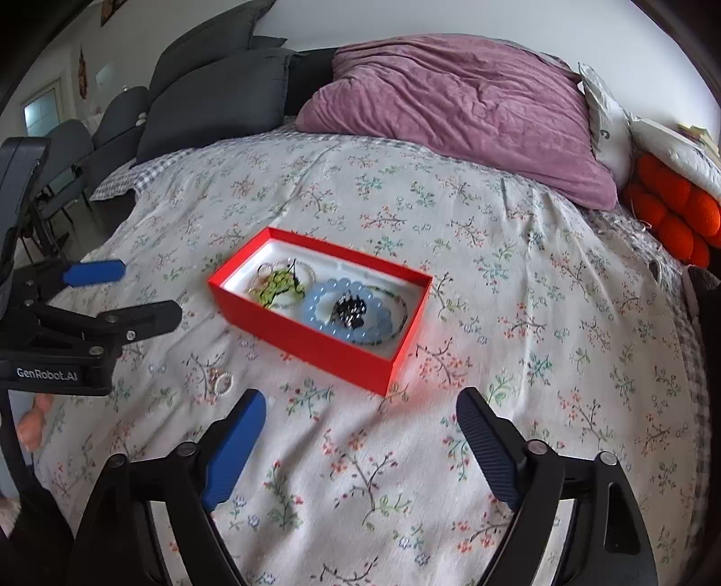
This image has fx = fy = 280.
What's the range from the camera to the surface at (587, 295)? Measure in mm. Measured from the camera, the surface at (587, 295) is 278 millimeters away.
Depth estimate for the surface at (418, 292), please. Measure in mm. The surface at (418, 292) has a depth from the camera of 234 millimeters.
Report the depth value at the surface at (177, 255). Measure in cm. The surface at (177, 255) sits 32.4 centimeters from the camera.
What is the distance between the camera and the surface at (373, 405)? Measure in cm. The surface at (373, 405) appears at a camera distance of 21.3 centimeters.
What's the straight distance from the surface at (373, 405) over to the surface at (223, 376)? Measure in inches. The straight-line distance between the surface at (373, 405) and the surface at (223, 376) is 5.3 inches.
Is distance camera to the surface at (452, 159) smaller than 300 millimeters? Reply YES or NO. NO
